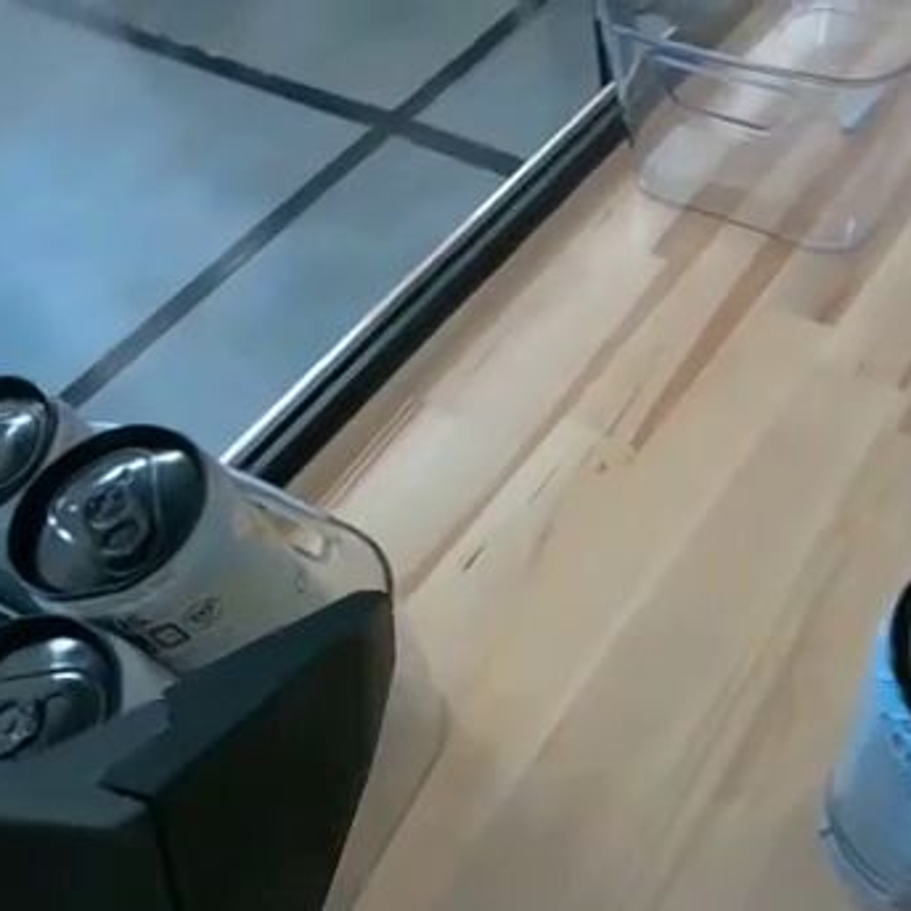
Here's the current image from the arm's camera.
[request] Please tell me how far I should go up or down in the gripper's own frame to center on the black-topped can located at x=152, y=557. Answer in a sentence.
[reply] Shift 3.5 centimeters down.
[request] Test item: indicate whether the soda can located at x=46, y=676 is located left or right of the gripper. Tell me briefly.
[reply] Left, judging by the image.
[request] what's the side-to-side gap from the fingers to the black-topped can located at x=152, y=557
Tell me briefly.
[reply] 11.9 centimeters left, more or less.
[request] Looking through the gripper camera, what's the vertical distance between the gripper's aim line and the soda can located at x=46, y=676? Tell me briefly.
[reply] Looks like 5.5 centimeters down.
